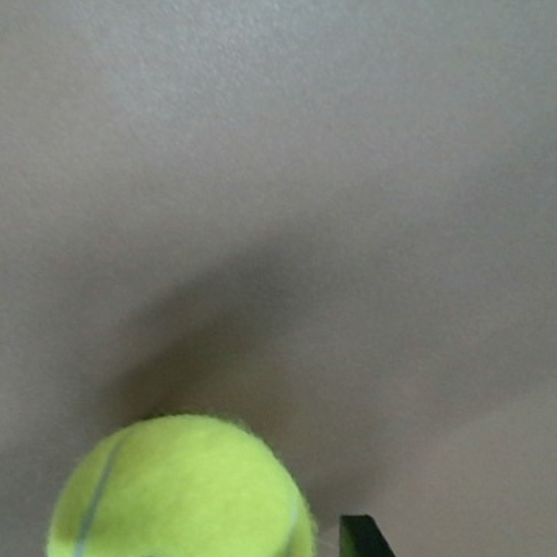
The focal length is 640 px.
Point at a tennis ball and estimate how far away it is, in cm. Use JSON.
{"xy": [182, 541], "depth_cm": 14.1}
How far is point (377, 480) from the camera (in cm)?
19.9
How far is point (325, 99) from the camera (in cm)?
17.0
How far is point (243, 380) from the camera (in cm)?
19.0
